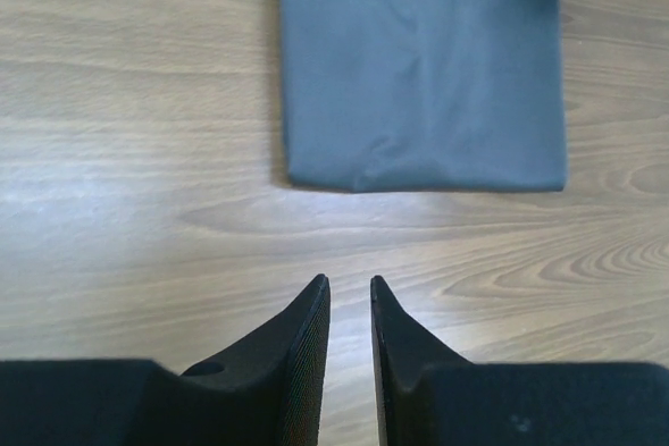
Prompt: In the approach direction, what's the distance between the fingertips and the grey cloth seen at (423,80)? In cm, please. Number only.
Response: 18.8

Prompt: How far left/right must the TCP travel to sit in line with the grey cloth? In cm, please. Number only. Use signs: + is right.
Response: 4.5

